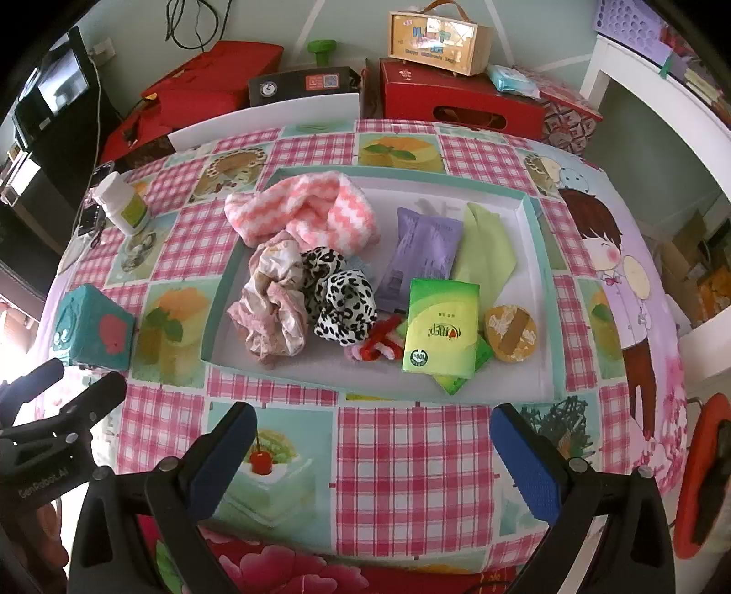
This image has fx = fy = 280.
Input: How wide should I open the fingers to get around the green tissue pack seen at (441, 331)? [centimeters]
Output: Around 4.5 cm across.
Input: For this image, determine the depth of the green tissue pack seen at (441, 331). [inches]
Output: It's 6.9 in away.
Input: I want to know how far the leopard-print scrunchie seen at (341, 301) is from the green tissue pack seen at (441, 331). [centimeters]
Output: My estimate is 6.8 cm.
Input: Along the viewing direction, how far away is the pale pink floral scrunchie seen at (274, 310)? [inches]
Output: Around 7.5 in.
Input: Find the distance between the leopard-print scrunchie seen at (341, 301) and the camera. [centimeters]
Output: Roughly 18.4 cm from the viewpoint.
